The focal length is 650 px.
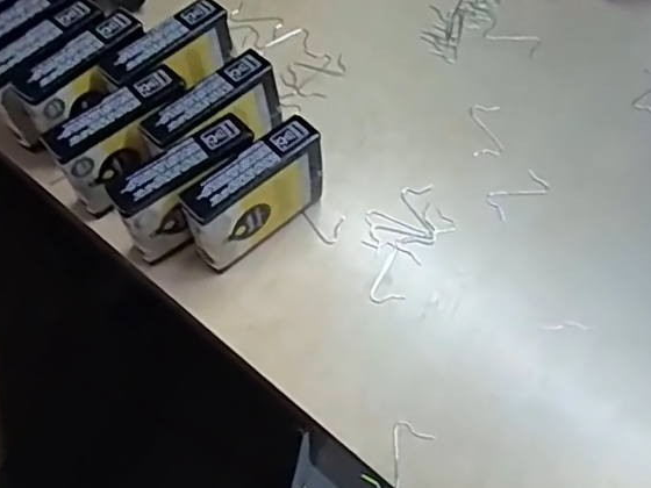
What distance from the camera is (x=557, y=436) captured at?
306mm

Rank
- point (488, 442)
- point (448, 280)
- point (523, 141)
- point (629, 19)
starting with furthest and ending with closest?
1. point (629, 19)
2. point (523, 141)
3. point (448, 280)
4. point (488, 442)

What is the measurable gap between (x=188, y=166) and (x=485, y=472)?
0.196m

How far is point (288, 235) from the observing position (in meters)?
0.350

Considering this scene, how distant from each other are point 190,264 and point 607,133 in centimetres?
25.2

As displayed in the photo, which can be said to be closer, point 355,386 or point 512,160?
point 355,386

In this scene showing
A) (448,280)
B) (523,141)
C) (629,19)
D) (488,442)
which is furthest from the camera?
(629,19)

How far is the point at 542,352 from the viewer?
0.326 metres

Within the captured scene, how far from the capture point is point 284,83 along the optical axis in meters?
0.396

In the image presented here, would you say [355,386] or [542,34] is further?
[542,34]

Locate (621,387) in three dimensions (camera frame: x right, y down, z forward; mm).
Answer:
(143, 69, 318)

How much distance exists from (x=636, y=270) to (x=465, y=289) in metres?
0.091

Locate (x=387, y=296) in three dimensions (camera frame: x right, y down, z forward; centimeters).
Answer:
(3.2, 2.7, 33.6)

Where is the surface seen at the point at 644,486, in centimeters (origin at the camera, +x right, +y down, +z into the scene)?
(14.4, 10.9, 29.8)

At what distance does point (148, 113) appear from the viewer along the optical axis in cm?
32.1

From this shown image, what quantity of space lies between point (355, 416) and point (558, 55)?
25.9 cm

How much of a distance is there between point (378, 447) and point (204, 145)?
6.41 inches

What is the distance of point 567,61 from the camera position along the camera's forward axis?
40.9 centimetres

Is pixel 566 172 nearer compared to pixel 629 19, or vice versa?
pixel 566 172

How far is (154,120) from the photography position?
0.317m

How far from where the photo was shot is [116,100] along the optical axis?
1.044 feet

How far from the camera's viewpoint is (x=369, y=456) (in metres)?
0.300

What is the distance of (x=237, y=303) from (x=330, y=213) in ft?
0.233
